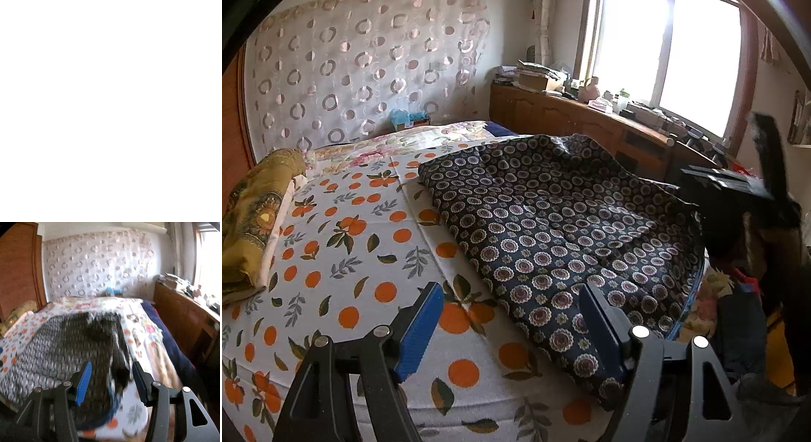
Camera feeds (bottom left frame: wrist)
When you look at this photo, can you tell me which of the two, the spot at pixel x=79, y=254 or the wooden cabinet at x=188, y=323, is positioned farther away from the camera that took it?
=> the spot at pixel x=79, y=254
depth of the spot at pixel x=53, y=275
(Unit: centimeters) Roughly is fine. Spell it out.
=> one hundred seventy-three centimetres
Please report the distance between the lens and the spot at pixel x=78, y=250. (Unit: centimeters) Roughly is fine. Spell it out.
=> one hundred forty-six centimetres
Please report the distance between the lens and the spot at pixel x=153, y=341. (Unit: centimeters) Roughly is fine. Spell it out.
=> seventy centimetres
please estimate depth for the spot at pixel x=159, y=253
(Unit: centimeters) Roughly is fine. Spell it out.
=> one hundred forty-four centimetres
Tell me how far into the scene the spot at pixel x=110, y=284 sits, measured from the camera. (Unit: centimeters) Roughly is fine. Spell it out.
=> one hundred ninety centimetres
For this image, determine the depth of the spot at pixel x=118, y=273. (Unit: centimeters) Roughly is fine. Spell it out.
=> one hundred seventy-seven centimetres
